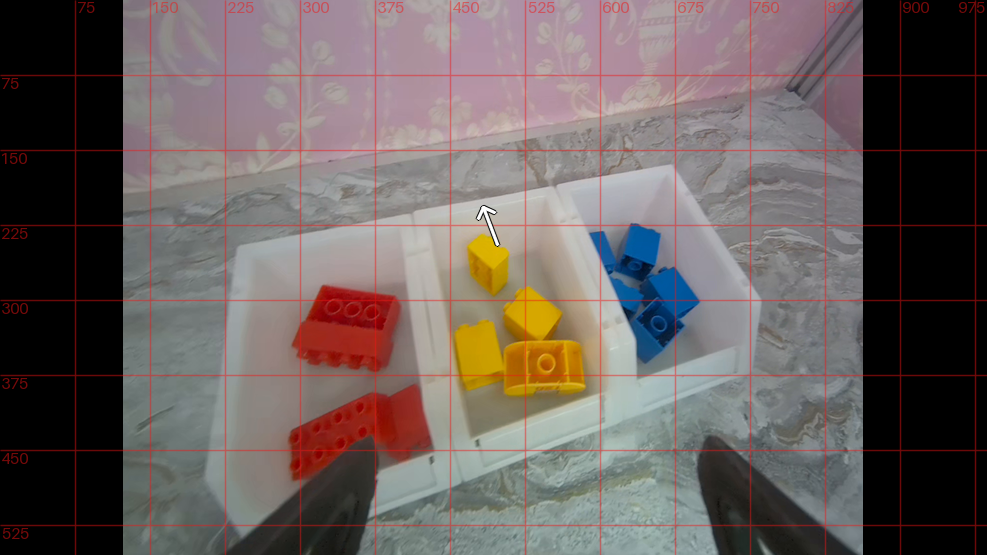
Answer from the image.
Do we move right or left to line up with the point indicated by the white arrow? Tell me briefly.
Going by the photo, left.

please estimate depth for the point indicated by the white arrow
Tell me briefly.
Its depth is about 27.3 cm.

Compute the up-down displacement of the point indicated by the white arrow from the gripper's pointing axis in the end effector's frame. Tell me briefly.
Go 0.4 cm up.

